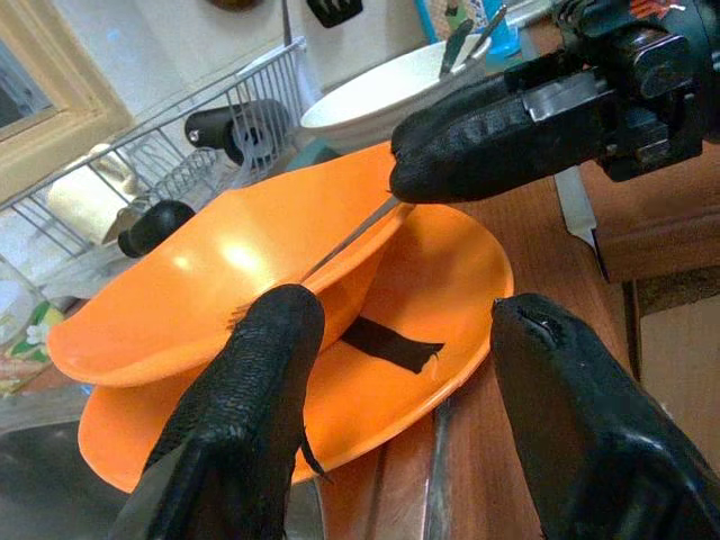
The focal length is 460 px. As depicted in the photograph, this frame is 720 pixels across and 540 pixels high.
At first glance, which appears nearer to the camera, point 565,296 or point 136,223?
point 565,296

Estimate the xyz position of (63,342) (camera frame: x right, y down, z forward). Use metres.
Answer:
(-0.138, 0.033, 0.208)

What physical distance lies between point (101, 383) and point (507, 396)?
14.1 centimetres

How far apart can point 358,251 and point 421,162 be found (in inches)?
1.46

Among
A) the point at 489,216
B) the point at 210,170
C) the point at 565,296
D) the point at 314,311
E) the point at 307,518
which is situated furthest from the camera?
the point at 210,170

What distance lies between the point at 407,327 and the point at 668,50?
139 mm

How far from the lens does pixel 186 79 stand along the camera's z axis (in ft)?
2.639

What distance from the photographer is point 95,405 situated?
9.09 inches

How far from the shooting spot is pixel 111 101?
0.673 metres

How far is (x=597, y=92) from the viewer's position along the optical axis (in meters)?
0.131

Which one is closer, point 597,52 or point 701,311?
point 597,52

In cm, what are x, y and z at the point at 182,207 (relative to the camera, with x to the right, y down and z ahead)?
(-16.1, -5.6, 40.5)

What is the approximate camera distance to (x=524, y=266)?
0.230 m

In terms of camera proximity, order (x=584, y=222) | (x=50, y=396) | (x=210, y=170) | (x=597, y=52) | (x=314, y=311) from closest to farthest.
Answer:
(x=314, y=311), (x=597, y=52), (x=584, y=222), (x=50, y=396), (x=210, y=170)

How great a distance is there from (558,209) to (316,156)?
0.240 meters

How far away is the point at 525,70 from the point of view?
0.566 feet

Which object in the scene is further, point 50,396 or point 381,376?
point 50,396

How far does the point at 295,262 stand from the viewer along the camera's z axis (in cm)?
28.6

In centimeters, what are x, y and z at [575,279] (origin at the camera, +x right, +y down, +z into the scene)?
(9.8, 0.4, 21.0)

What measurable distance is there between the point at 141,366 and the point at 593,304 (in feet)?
0.591

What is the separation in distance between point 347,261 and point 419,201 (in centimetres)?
3.7

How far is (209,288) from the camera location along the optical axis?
0.278 meters

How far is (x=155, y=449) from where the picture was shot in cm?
6.0
